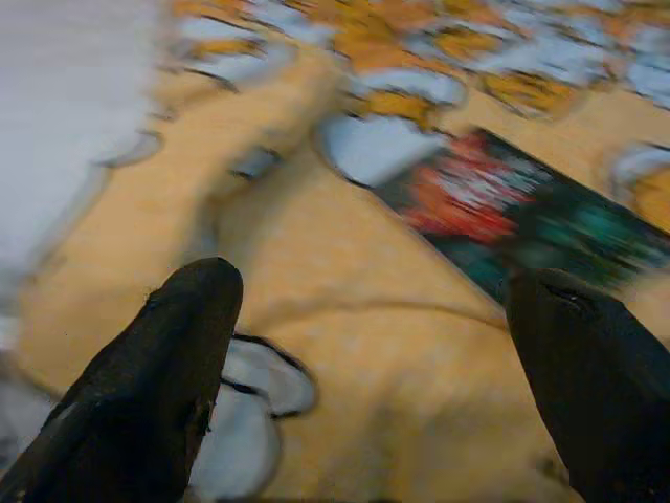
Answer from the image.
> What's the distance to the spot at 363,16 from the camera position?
0.73m
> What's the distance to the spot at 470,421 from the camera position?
0.27m
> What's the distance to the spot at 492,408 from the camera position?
0.27m
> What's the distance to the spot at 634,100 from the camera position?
0.48m
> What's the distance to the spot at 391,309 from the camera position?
0.31m
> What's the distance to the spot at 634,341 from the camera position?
0.07m
